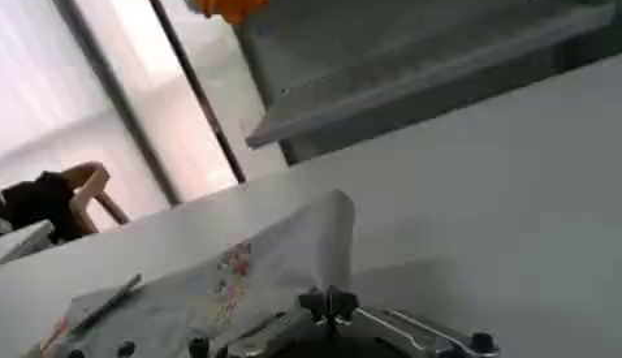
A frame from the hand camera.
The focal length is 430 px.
Looking at this photo, what's the depth of the table seen at (x=571, y=195)? Use cm.
30.4 cm
Work out how far point (x=116, y=198) is from the camera's viewpoint. Use cm.
210.0 cm
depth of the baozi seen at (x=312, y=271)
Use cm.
Not in view
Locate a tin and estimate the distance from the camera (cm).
No tin in view
